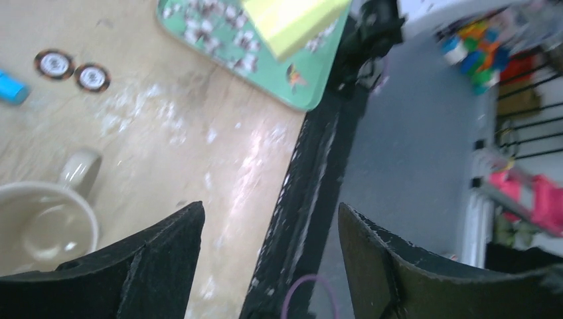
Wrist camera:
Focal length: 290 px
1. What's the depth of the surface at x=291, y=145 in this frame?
The depth is 0.506 m.
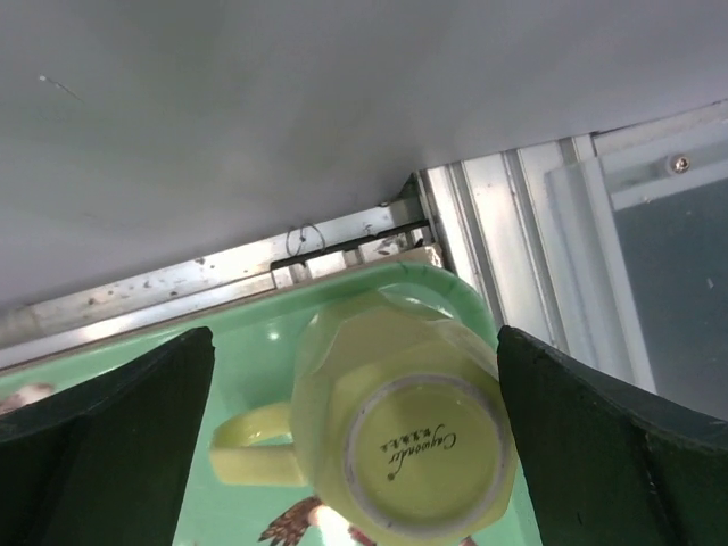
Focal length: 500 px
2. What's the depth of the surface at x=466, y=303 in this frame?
The depth is 0.240 m.
